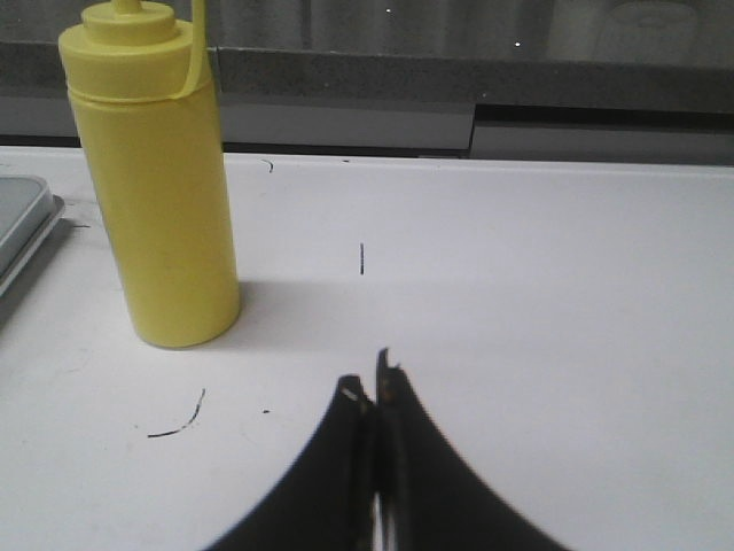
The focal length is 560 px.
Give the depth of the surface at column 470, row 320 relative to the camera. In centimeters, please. Roughly 34.8 cm
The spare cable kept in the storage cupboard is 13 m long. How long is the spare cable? 13 m
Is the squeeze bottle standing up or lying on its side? The squeeze bottle is standing upright.
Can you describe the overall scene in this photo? A yellow squeeze bottle stands on a white tabletop that has a few dark marks on it. Dark gripper fingers reach in from the bottom, and part of a grey object shows at the left edge. A dark ledge runs along the back.
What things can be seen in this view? Squeeze bottle, white tabletop, dark gripper fingers, grey object at the left edge, dark ledge
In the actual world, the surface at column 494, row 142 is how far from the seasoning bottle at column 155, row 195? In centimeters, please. Roughly 36.0 cm
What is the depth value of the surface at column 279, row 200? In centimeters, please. Roughly 45.9 cm
